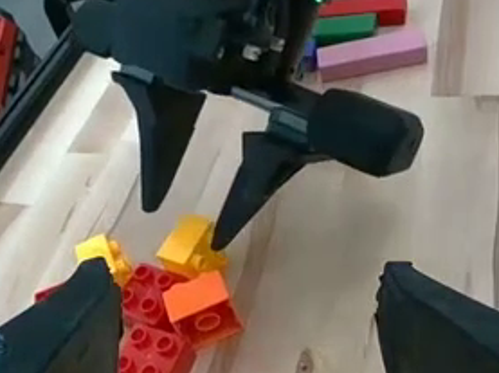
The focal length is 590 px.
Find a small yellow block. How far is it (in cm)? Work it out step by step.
Pixel: (186, 256)
Edges: (158, 261), (210, 240)
Size in pixels = √((210 − 158)² + (261 − 240)²) = 56 px
Real size ≈ 3.0 cm
Distance from the camera = focal length × real size ÷ size in pixels = 590 × 3.0 ÷ 56 = 31.6 cm
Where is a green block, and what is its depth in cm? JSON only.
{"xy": [339, 27], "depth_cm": 43.8}
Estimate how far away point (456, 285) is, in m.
0.288
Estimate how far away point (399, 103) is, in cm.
38.5
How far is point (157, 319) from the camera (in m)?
0.305
